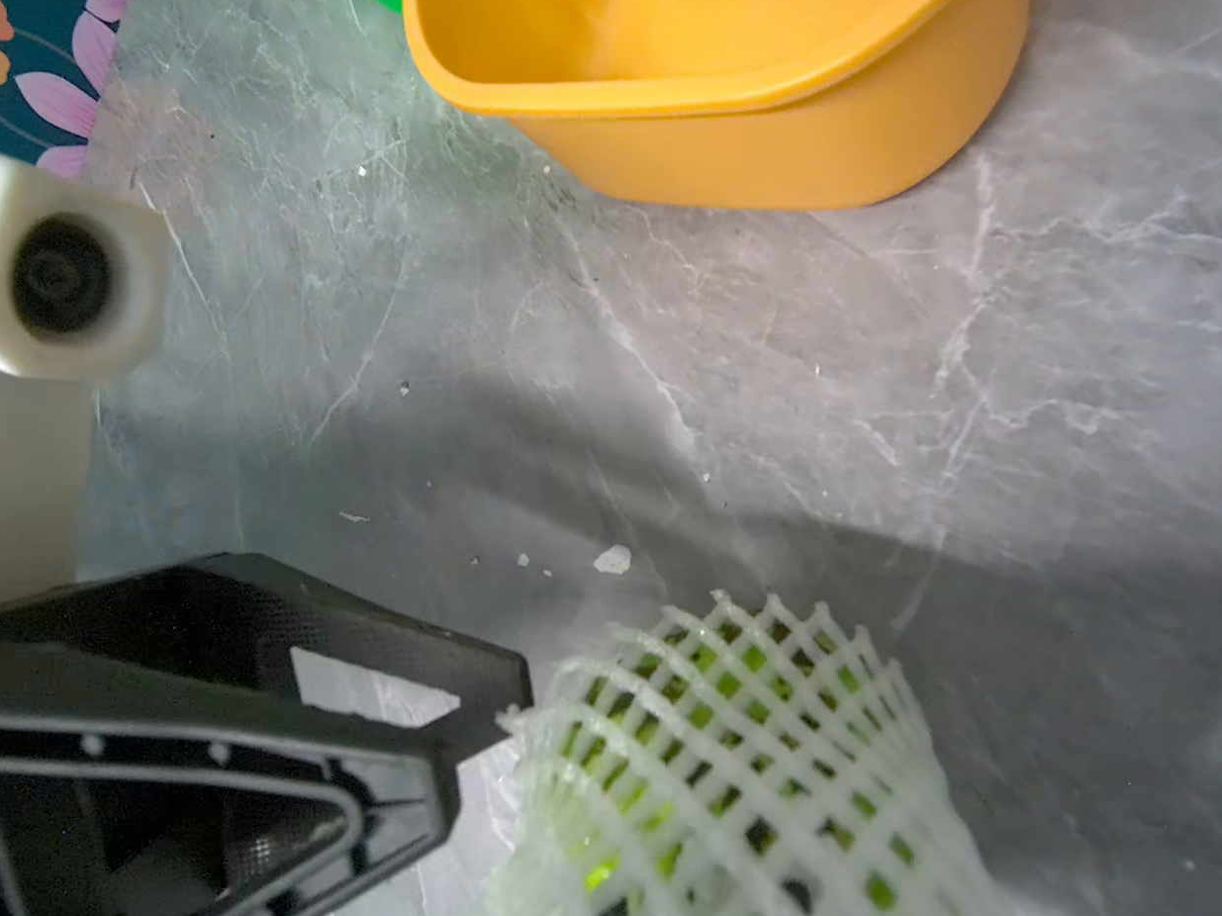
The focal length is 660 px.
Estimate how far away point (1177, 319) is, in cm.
14.6
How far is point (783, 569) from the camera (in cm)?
18.0
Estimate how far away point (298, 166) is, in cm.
31.8
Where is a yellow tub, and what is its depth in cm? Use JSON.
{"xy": [704, 83], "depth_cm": 13.2}
